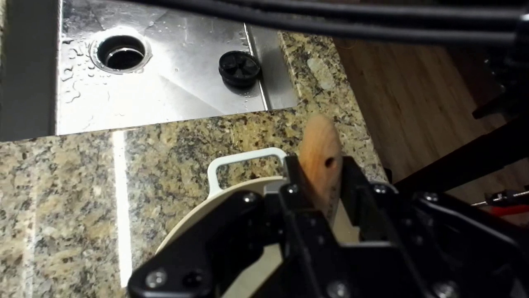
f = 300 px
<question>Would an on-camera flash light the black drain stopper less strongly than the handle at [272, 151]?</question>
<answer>yes</answer>
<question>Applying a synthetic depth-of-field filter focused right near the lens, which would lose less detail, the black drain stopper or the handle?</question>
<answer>the handle</answer>
